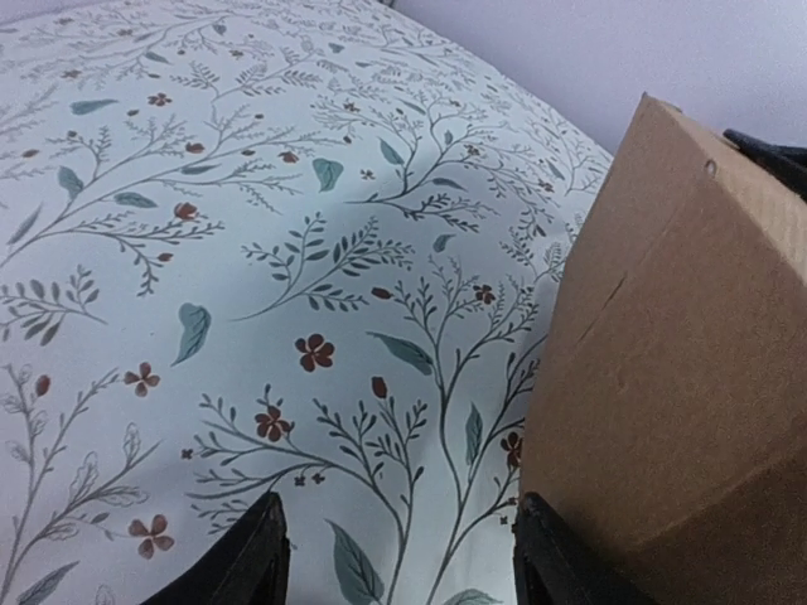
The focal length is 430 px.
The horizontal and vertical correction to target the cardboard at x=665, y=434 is 0.047 m right and 0.037 m up.
